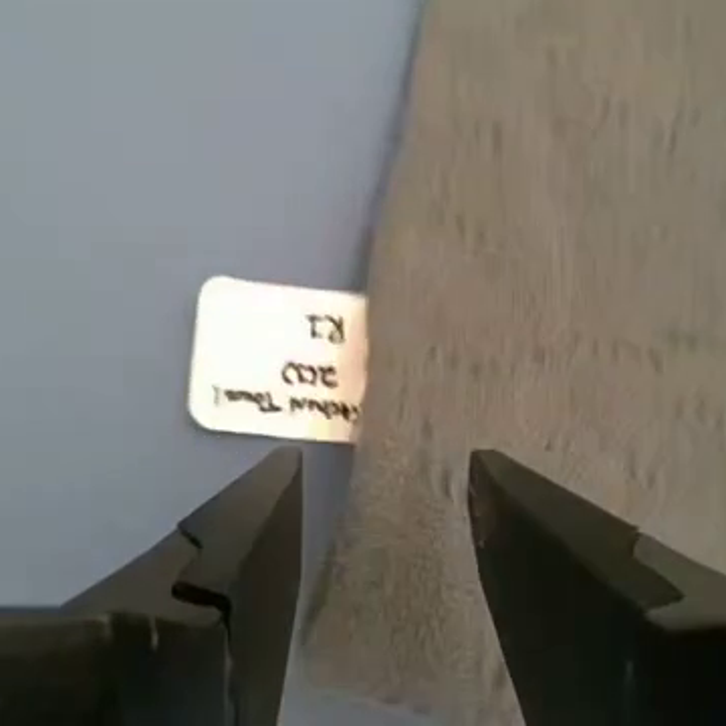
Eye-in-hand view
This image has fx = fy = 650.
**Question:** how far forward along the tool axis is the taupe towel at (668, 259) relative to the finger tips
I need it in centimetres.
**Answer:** 7.3 centimetres

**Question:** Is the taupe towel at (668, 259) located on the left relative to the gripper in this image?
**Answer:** no

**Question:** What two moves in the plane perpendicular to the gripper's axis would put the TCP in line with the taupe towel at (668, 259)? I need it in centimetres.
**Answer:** right: 8.1 centimetres and up: 2.3 centimetres

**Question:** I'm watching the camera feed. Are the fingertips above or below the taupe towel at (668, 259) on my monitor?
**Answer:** below

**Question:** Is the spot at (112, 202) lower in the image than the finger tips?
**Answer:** no

